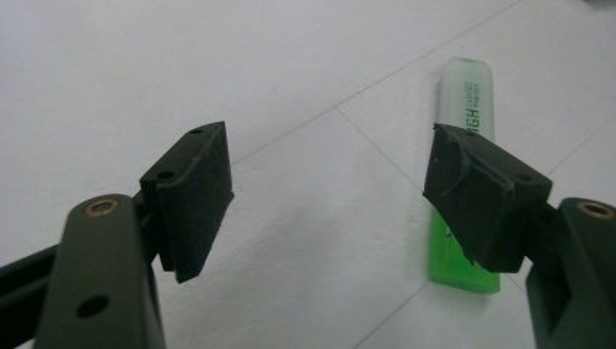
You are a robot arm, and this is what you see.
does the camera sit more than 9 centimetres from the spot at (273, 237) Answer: yes
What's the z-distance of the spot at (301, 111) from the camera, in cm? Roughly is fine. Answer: 17 centimetres
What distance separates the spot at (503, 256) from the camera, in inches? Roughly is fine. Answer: 3 inches
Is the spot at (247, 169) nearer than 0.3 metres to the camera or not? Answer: yes
